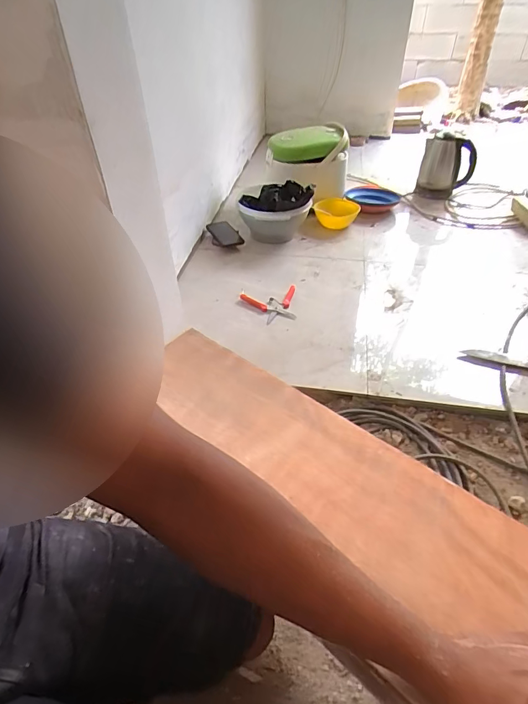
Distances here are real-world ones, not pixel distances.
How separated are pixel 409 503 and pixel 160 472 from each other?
0.922 feet

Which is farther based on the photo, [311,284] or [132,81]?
[311,284]

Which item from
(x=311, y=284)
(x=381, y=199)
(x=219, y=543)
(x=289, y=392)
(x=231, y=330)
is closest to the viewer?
(x=219, y=543)

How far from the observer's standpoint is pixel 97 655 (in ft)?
1.371

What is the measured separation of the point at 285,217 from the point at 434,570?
1.117 metres

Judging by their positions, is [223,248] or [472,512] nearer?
[472,512]

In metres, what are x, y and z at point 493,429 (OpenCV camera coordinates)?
(0.474, 0.159, 0.851)

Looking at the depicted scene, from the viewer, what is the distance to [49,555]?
17.15 inches

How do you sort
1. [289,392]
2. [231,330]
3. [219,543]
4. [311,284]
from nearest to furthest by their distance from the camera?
[219,543] < [289,392] < [231,330] < [311,284]

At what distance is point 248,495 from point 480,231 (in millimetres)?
1598

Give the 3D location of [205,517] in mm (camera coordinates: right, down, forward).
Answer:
(-41, 116, 290)

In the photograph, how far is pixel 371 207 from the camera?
5.429 feet

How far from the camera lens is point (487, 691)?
10.96 inches

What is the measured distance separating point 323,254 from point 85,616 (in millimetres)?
1220

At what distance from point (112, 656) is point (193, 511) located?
0.901 feet

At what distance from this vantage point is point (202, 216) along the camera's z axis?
137.6 centimetres

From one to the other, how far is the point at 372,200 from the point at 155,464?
1.576 meters

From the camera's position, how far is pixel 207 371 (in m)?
0.600

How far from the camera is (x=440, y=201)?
5.657 feet

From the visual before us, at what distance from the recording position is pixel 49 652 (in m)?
0.388

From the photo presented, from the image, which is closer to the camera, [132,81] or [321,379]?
[132,81]

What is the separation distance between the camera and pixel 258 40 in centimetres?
170.7

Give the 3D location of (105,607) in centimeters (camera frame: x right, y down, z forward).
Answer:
(-16.6, 27.0, 43.5)
